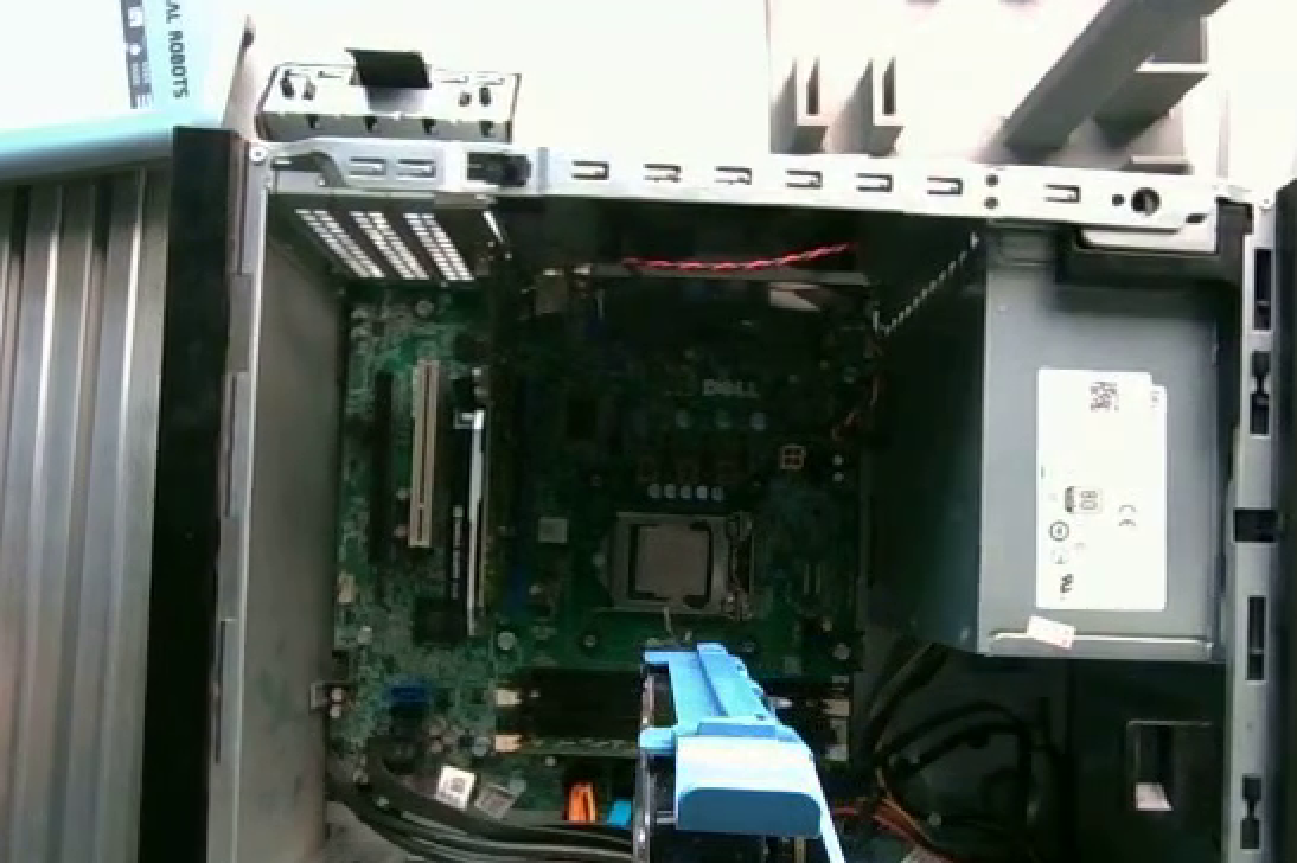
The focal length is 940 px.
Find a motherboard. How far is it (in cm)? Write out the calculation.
Location: (598, 472)
Endpoints: (339, 521), (858, 540)
Apparent size = sqrt((858 - 339)**2 + (540 - 521)**2) = 519 px
True size ~ 24.4 cm
Depth = focal length * true size / apparent size = 940 * 24.4 / 519 = 44.2 cm
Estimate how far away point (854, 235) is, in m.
0.307
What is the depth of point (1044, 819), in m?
0.445
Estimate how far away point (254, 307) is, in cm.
28.8
